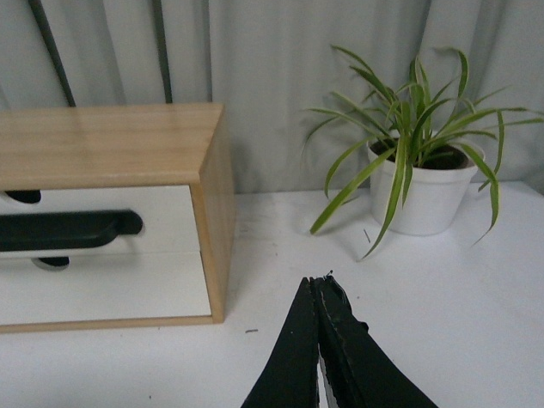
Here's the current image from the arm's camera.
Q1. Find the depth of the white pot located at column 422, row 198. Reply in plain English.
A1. Along the camera's viewing axis, the white pot located at column 422, row 198 is 0.52 m out.

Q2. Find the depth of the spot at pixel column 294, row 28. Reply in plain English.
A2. Along the camera's viewing axis, the spot at pixel column 294, row 28 is 0.53 m out.

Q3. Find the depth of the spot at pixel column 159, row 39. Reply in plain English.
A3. Along the camera's viewing axis, the spot at pixel column 159, row 39 is 0.53 m out.

